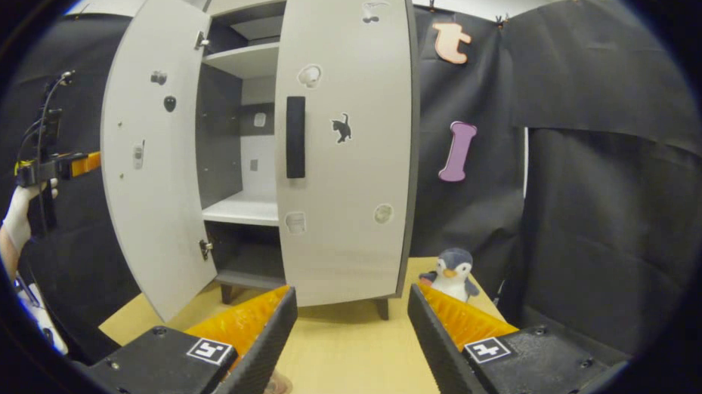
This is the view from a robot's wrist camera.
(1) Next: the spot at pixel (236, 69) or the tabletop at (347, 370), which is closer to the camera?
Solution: the tabletop at (347, 370)
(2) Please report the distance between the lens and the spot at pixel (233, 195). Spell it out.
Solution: sixty-nine centimetres
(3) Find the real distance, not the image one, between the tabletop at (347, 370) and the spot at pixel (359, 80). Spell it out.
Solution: sixty-six centimetres
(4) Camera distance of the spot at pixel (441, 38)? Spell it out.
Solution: eighty-one centimetres
